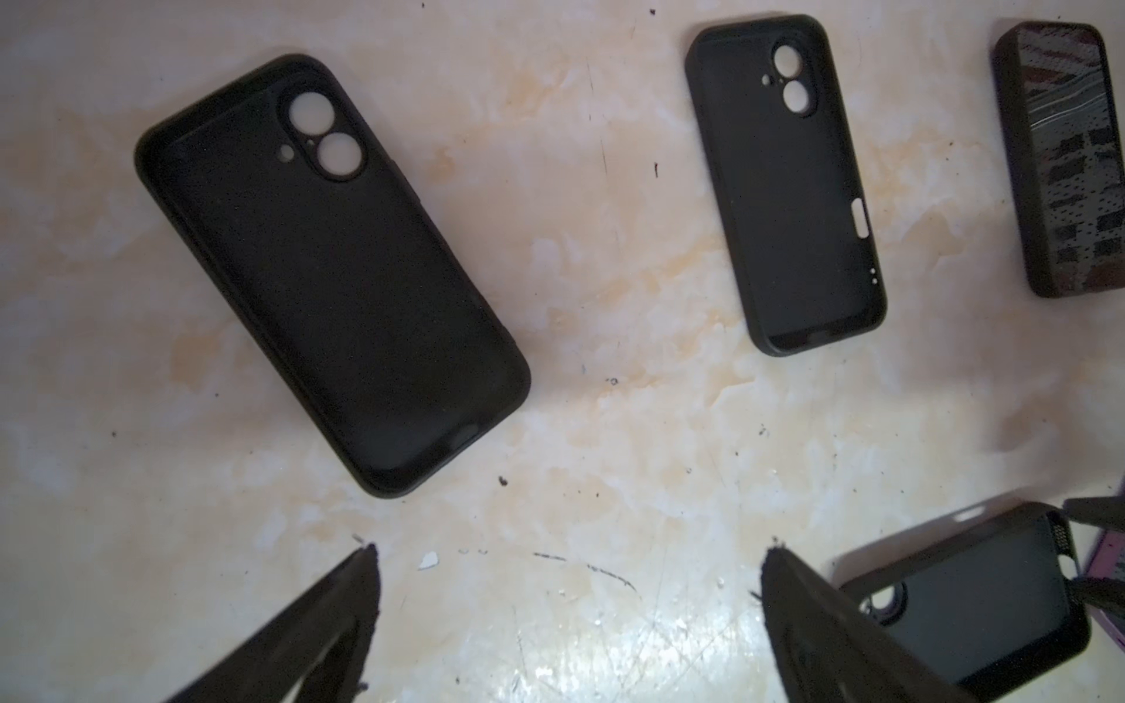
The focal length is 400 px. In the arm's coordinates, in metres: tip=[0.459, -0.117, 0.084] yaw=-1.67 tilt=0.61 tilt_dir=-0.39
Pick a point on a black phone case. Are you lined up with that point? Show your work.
Black phone case: at (326, 257)
Going straight down, the gripper lands at: (531, 500)
Offset right in the picture ≈ -0.080 m
Offset up in the picture ≈ 0.090 m
Picture right, in the arm's axes = (cos(yaw), sin(yaw)) = (cos(-1.67), sin(-1.67)) = (-0.099, -0.995)
Picture up, in the arm's axes = (-sin(yaw), cos(yaw)) = (0.995, -0.099)
Move = offset right × picture right + offset up × picture up = -0.080 × (-0.099, -0.995) + 0.090 × (0.995, -0.099) = (0.097, 0.071) m
Goal = tip + move = (0.459, -0.117) + (0.097, 0.071) = (0.556, -0.046) m
Length of the move = √(0.097² + 0.071²) = 0.120 m
Lined up (within 0.02 m)? 0.120 ≥ 0.02, so no
